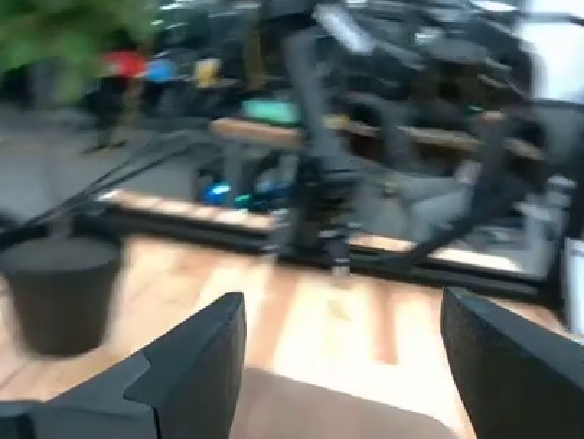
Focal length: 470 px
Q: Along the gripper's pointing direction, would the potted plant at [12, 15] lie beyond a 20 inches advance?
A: No.
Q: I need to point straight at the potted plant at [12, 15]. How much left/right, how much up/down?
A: 7.8 inches left, then 3.3 inches up.
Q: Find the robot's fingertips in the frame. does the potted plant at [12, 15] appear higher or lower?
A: Higher.
